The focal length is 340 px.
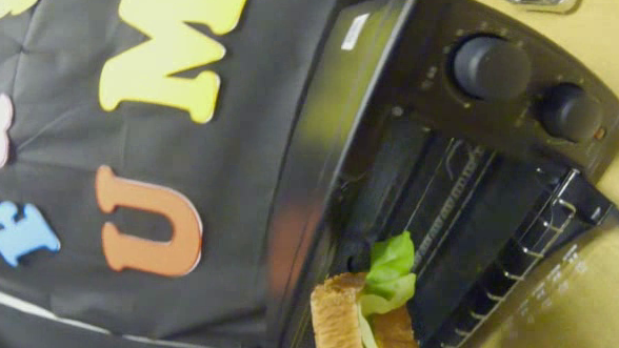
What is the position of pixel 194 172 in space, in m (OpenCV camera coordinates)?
(-0.253, -0.011, 0.715)

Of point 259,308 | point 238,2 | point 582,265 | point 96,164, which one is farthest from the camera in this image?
point 259,308

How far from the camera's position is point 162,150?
2.297 ft

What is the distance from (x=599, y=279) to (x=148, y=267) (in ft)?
2.98

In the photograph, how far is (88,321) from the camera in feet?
2.71

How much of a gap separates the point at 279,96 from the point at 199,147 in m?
0.21

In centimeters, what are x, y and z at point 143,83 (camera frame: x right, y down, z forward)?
(-36.6, -24.2, 65.1)

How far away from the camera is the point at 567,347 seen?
175 millimetres

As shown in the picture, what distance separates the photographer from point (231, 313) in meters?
0.82

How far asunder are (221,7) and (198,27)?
0.212 feet

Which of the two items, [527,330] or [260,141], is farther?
[260,141]

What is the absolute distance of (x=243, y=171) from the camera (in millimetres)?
714

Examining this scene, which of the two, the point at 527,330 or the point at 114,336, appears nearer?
the point at 527,330

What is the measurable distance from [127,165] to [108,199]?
11.8 centimetres

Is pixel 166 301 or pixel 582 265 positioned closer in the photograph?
pixel 582 265

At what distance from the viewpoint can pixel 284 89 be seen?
65.4 centimetres

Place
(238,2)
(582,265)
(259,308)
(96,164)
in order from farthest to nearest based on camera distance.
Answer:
(259,308) > (96,164) > (238,2) > (582,265)

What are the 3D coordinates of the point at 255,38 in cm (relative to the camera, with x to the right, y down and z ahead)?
(-11.7, -31.3, 61.8)

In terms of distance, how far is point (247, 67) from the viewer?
25.25 inches

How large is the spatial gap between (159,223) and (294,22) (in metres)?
0.58

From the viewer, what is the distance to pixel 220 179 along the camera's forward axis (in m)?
0.72

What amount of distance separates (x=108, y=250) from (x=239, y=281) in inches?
15.05

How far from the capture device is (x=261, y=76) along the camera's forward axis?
647 millimetres
